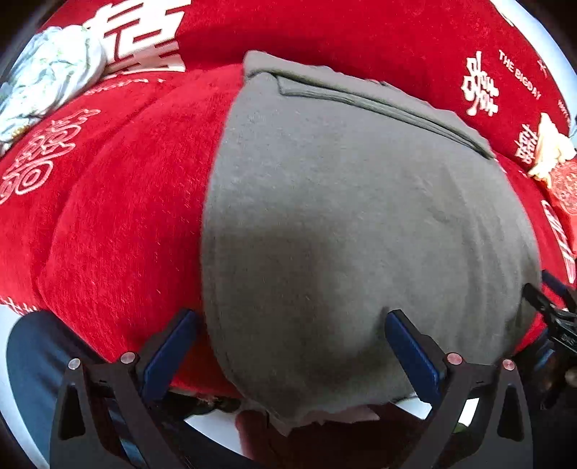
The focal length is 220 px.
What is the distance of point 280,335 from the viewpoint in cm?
10.0

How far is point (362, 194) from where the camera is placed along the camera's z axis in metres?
0.13

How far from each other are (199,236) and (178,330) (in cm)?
4.9

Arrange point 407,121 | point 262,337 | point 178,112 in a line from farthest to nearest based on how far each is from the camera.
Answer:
1. point 407,121
2. point 178,112
3. point 262,337

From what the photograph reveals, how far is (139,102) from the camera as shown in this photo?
0.726ft

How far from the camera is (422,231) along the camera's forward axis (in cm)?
13.0

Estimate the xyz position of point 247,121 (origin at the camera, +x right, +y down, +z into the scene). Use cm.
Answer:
(-3.1, -9.1, 14.3)

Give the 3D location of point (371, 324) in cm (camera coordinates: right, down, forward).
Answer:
(4.2, 4.0, 10.5)

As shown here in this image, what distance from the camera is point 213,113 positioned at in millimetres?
160

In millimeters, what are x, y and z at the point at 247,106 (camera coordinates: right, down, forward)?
(-35, -112, 152)

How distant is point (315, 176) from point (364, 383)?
12.3cm

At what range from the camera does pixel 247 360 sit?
0.312 ft

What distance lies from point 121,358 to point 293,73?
27.4cm

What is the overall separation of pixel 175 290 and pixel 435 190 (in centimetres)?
19.7

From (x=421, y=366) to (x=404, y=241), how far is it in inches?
3.09

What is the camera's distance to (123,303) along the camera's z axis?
0.322ft

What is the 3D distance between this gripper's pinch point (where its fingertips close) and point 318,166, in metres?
0.09

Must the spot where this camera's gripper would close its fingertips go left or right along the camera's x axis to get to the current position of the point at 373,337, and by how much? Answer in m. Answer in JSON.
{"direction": "right", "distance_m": 0.043}

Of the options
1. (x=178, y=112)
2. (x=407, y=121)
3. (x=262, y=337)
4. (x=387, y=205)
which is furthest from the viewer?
(x=407, y=121)

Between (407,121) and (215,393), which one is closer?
(215,393)

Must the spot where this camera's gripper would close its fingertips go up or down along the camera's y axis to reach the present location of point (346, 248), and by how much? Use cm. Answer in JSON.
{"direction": "up", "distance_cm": 3.4}

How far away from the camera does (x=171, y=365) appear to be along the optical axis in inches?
2.92

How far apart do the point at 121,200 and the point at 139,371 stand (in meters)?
0.11

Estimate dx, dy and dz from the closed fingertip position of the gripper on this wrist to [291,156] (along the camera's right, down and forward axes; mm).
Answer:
(1, -92, 4)

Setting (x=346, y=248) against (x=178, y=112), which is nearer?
(x=346, y=248)

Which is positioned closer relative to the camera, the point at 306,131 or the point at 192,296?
the point at 192,296

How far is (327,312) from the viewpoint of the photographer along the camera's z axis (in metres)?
0.10
